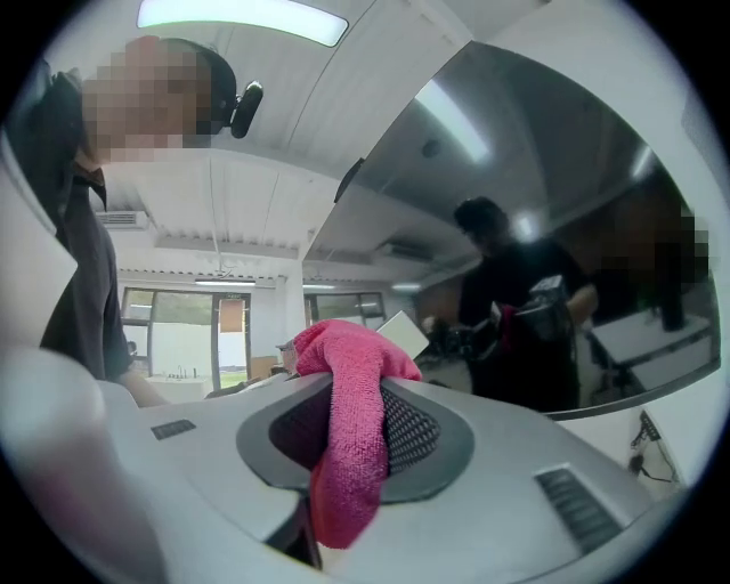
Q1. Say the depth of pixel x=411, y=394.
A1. Maybe 7.2 cm.

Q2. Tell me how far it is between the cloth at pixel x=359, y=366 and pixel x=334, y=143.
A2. Around 199.0 cm, point to point.

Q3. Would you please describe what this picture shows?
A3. A fisheye view shows a pink cloth at a grey and white gripper in a bright room, with a person in dark clothing on the left and a large, dark, reflective screen on the right.

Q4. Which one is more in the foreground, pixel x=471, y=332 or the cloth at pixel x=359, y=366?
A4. The cloth at pixel x=359, y=366 is closer to the camera.

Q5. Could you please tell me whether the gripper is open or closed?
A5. The gripper appears to be closed on a pink cloth.

